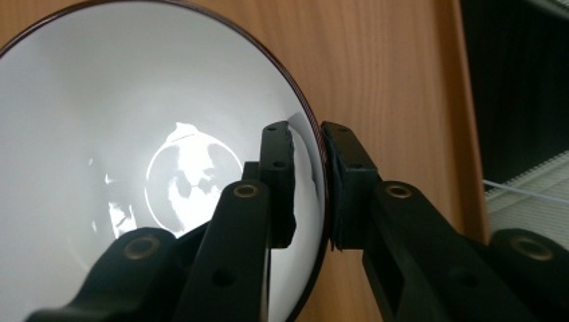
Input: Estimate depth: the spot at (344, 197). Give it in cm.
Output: 8.1
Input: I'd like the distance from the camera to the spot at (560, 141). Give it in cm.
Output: 15.8
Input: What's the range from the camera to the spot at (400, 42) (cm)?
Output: 14.4
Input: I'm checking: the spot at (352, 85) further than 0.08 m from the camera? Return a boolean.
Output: True
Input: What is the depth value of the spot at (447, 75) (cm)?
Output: 14.2
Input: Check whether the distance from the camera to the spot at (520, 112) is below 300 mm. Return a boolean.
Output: True
